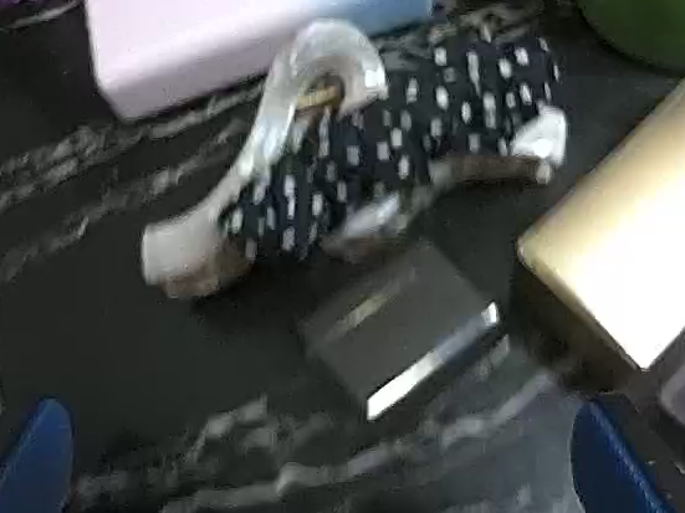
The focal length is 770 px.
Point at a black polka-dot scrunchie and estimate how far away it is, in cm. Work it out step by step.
Position in the image: (471, 95)
Endpoints: (222, 225), (555, 60)
Size in pixels = √((555 − 222)² + (225 − 60)²) = 372 px
Real size ≈ 9.7 cm
Distance from the camera = focal length × real size / size in pixels = 770 × 9.7 / 372 = 20.1 cm
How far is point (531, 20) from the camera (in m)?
0.262
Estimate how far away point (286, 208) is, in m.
0.186
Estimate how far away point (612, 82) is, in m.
0.246
